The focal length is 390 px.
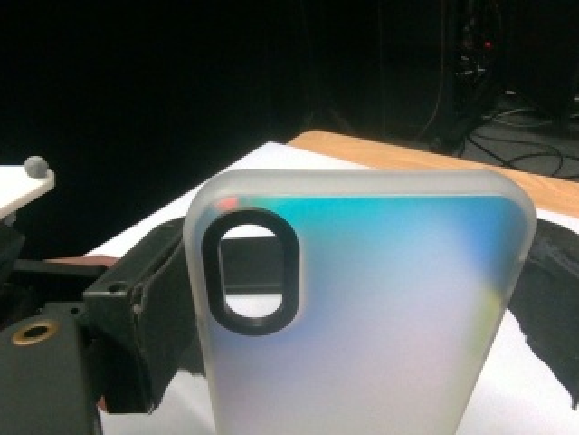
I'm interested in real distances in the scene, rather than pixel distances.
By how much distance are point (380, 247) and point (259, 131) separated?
1.452 metres

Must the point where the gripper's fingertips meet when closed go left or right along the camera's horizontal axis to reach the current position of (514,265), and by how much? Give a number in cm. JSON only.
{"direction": "right", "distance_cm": 2.8}

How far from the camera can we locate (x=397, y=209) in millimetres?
68

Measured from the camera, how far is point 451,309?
0.079m

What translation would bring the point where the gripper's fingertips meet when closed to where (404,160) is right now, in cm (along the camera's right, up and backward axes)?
(14.7, 8.7, -43.6)

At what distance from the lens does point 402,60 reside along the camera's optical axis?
4.551ft

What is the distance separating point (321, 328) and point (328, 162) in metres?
0.487

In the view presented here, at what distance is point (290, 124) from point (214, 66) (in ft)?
1.447

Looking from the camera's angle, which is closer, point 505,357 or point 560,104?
point 505,357

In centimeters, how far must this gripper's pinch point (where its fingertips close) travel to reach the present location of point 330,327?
3.6

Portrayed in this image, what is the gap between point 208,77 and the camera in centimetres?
124.3

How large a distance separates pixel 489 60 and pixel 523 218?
1.997 m

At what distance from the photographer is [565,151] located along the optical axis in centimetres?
153.5

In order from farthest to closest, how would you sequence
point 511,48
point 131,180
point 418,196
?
point 511,48
point 131,180
point 418,196

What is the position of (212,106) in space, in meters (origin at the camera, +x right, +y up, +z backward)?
(-0.246, 0.359, -1.284)

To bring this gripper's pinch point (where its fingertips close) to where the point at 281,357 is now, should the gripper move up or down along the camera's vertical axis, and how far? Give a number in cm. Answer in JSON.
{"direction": "down", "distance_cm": 2.4}

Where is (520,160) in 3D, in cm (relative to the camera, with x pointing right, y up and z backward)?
(94.7, 23.4, -154.9)

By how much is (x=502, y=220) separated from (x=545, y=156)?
5.891ft

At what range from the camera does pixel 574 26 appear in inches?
51.58

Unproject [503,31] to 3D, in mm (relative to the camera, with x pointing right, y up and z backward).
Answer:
(979, 847, -1722)

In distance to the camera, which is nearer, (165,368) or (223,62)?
(165,368)

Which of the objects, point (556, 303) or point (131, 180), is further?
point (131, 180)

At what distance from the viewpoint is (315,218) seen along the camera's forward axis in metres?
0.069

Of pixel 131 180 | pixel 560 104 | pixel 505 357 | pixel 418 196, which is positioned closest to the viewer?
pixel 418 196

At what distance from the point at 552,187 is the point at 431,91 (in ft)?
3.624

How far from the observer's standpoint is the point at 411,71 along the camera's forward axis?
1.403 m

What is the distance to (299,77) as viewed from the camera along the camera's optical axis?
60.69 inches
